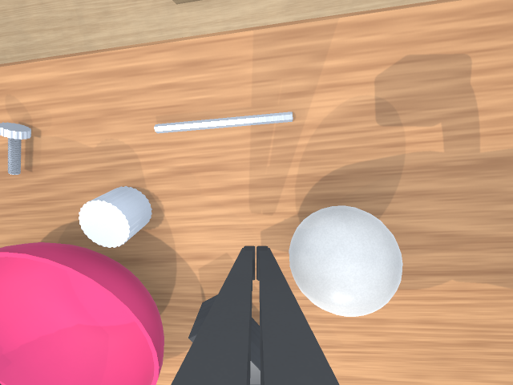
Input: how much the gripper must go left-right, up-down and front-back for touching the bolt at pixel (x=14, y=143)? Roughly is fine.
Output: Roughly 0.15 metres left, 0.07 metres up and 0.02 metres forward.
Input: how far left-right is the driver bit at pixel (x=224, y=123) relative to the hand
Roughly is fine.
Output: It comes to 0.02 metres left.
Input: Compute the lateral displacement of the bowl at pixel (x=74, y=319) from the center of the fingertips. Roughly is fine.
Output: From here, 0.16 metres left.
Input: Verify: TCP axis passes within 0.05 metres of the cap at pixel (x=115, y=216). Reply YES or NO.
Output: NO
Input: the 3d offset from hand to the surface at (x=463, y=338) in hand frame
Roughly is fine.
Output: 0.16 metres right, 0.08 metres down and 0.02 metres forward in the hand's frame.
Input: Along the hand's own axes, what displacement gets it to the surface at (x=161, y=87)? Roughly is fine.
Output: 0.05 metres left, 0.10 metres up and 0.01 metres forward from the fingertips.
Input: how far left right up down to get on the surface at (x=394, y=362)
Roughly is fine.
Output: Shift it 0.11 metres right and 0.11 metres down.
Input: Along the gripper's pointing direction, how far is the fingertip plane from the bowl at pixel (x=74, y=319)? Roughly is fine.
Output: Around 0.04 metres to go.
